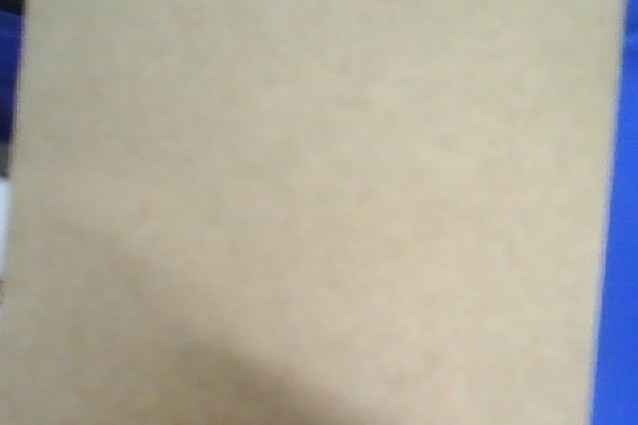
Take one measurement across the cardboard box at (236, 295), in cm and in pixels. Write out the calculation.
Physical size ≈ 5.9 cm
Endpoints: (5, 275), (594, 326)
Size in pixels = √((594 − 5)² + (326 − 275)²) = 591 px
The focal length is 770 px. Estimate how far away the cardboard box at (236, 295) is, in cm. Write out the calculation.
Distance = focal length × physical size / size in pixels = 770 × 5.9 / 591 = 7.7 cm
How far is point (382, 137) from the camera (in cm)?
7.5
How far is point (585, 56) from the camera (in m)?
0.077
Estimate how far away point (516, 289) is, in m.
0.076
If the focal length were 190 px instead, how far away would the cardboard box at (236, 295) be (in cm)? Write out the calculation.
Distance = focal length × physical size / size in pixels = 190 × 5.9 / 591 = 1.9 cm
